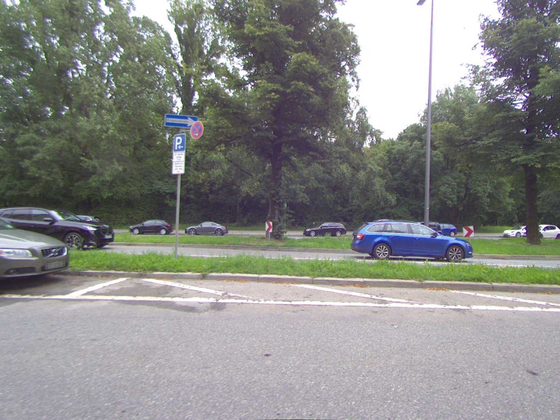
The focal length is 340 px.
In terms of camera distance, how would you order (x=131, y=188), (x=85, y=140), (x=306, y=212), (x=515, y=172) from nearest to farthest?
(x=515, y=172)
(x=85, y=140)
(x=131, y=188)
(x=306, y=212)

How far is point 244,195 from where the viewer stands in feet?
152

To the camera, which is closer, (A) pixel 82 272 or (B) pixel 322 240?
(A) pixel 82 272

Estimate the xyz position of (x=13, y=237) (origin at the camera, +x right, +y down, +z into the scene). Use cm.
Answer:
(-471, 47, 636)

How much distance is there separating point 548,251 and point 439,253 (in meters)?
7.14

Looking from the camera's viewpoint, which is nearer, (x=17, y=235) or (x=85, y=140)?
(x=17, y=235)

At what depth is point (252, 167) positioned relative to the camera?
1802 inches

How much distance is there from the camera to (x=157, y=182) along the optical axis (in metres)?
43.1

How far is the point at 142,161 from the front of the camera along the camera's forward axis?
166 feet

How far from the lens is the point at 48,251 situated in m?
6.84

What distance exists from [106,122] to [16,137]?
8.82 meters

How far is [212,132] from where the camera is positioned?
748 inches

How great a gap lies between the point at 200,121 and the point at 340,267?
462 centimetres

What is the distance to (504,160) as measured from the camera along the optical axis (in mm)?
21077

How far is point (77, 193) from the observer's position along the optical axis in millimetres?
40108

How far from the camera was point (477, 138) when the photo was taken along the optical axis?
2153 centimetres

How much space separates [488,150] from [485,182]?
81.5ft

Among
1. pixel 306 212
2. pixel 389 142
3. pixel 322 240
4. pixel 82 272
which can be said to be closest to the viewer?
pixel 82 272

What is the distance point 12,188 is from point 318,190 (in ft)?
113

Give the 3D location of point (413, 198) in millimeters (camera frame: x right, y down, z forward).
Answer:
(18792, -1573, 47482)

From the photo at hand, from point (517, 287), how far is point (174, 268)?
7.28 meters

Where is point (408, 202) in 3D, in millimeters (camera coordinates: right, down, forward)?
(18089, -975, 47464)

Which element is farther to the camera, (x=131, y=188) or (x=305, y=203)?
(x=305, y=203)
